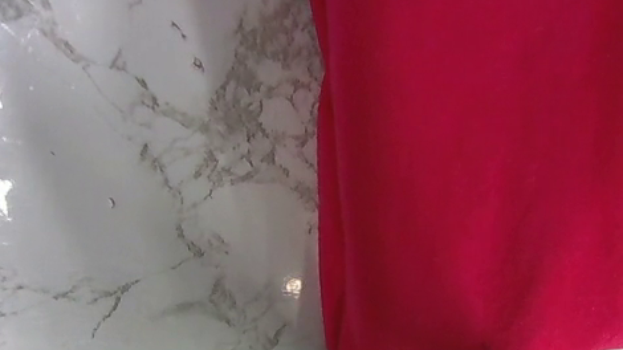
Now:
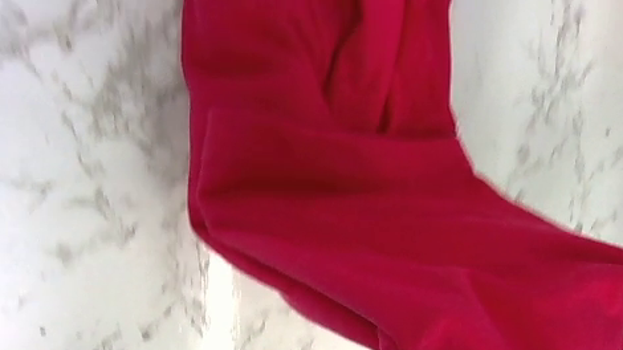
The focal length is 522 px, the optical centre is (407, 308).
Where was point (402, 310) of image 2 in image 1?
moved
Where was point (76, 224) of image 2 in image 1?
[178, 344]
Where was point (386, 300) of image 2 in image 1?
moved
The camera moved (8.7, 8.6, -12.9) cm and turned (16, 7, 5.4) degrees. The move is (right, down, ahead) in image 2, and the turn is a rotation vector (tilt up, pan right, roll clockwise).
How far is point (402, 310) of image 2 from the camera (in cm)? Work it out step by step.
Match in image 1: it moved, so can't triangulate
Depth ≈ 15.2 cm
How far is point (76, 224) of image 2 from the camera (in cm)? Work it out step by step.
Match in image 1: (178, 344)
Lens distortion: small
With the camera's turn undone = (178, 344) rotated by (-16, -7, -5.4) degrees = (90, 534)
Disparity in y = 534 - 224 = 310 px
Pixels from centre = 534 - 308 = 226 px
Depth = (focal length * move down - pixels from centre * move ahead) / disparity = (522 * 8.6 - 226 * (-12.9)) / 310 = (4489.2 - (-2915.4)) / 310 = 7404.6 / 310 = 23.9 cm
